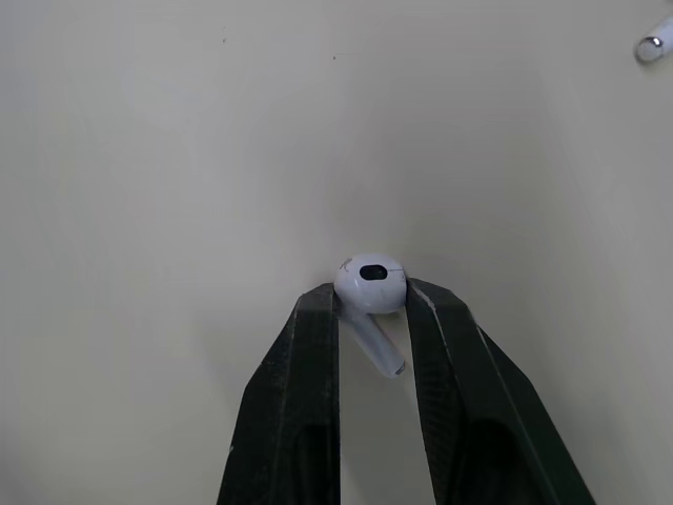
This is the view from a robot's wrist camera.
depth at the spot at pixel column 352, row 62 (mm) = 101
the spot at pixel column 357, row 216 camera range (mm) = 103
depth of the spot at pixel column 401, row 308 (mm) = 96
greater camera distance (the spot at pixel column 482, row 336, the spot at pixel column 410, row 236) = spot at pixel column 410, row 236
